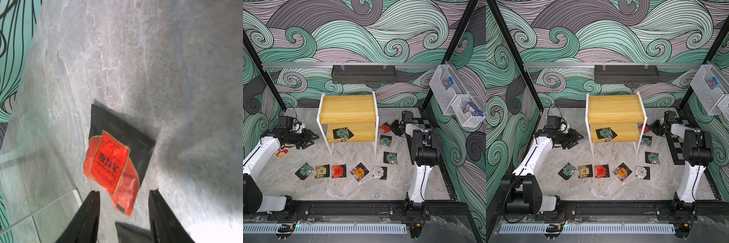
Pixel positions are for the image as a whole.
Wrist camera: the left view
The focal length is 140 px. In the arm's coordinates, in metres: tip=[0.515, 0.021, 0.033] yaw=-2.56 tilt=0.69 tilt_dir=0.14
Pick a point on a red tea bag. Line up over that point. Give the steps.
Red tea bag: pixel (113, 160)
Spot straight below the gripper: (141, 178)
Offset right in the image ≈ -0.030 m
Offset up in the image ≈ 0.008 m
Image right, in the arm's axes = (cos(yaw), sin(yaw)) = (cos(-2.56), sin(-2.56)) = (-0.836, -0.549)
Image up, in the arm's axes = (-sin(yaw), cos(yaw)) = (0.549, -0.836)
Move = offset right × image right + offset up × image up = -0.030 × (-0.836, -0.549) + 0.008 × (0.549, -0.836) = (0.029, 0.010) m
New position = tip + move = (0.515, 0.021) + (0.029, 0.010) = (0.544, 0.031) m
Length of the move = √(0.029² + 0.010²) = 0.031 m
Lined up before moving (within 0.02 m)? 0.031 ≥ 0.02, so no
